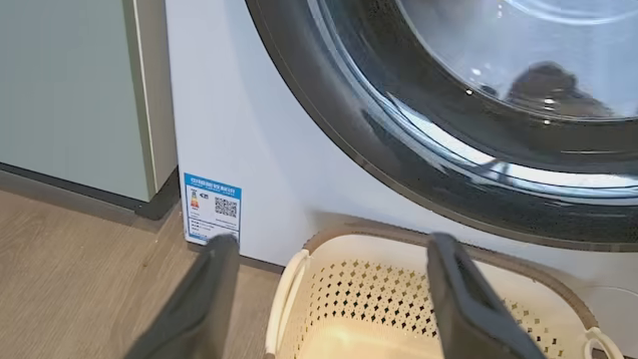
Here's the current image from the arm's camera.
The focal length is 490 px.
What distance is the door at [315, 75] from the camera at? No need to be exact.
around 39 cm

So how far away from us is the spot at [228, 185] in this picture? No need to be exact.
around 54 cm

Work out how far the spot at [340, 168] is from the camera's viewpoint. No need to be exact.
around 48 cm

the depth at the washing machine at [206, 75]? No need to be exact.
around 45 cm

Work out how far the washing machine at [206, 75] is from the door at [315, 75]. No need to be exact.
around 12 cm

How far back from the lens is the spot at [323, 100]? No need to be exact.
around 40 cm

